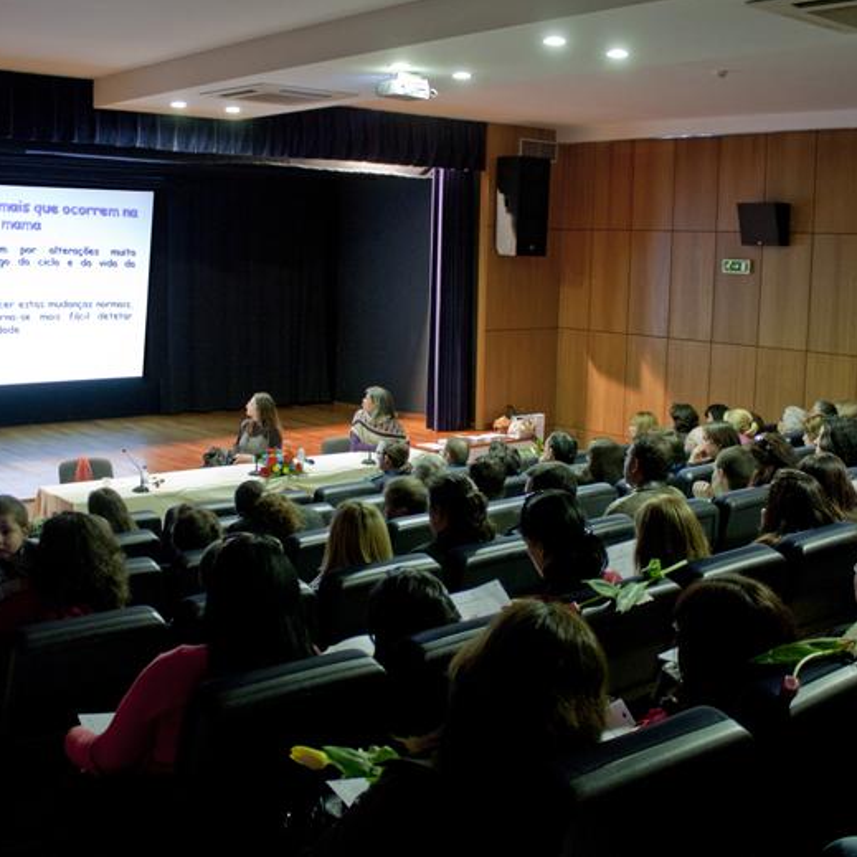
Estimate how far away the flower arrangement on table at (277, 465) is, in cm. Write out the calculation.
Endpoints: (255, 464), (306, 461)
True span ≈ 31.8 cm
Span in pixels = √((306 − 255)² + (464 − 461)²) = 51 px
Focal length ≈ 1160 px
Depth = focal length × true span / span in pixels = 1160 × 31.8 / 51 = 723.3 cm
